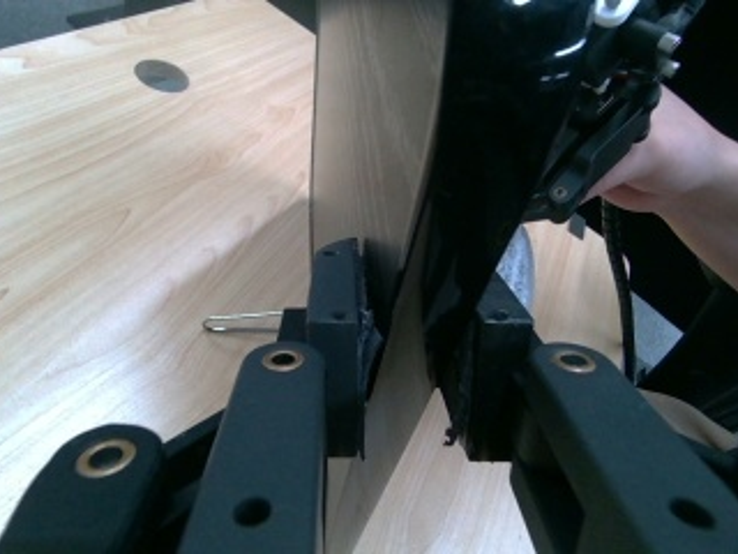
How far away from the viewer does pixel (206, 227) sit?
Looks like 374 mm.
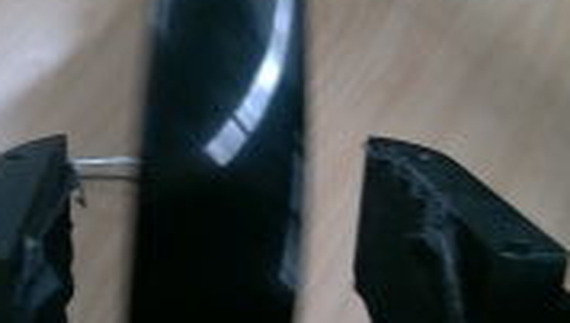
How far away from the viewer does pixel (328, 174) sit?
Looks like 424 mm.
